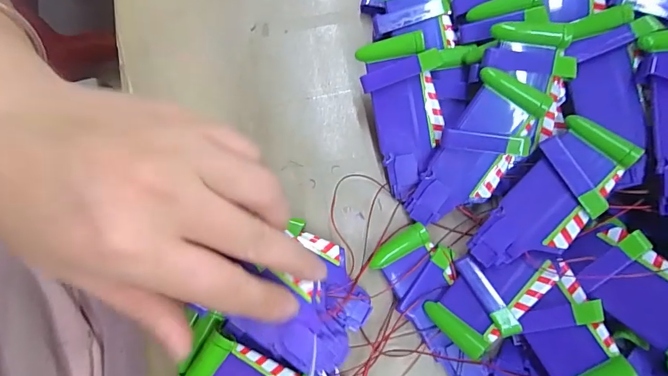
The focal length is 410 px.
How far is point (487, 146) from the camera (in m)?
0.216
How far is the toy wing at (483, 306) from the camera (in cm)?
21.4
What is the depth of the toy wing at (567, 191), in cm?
21.1
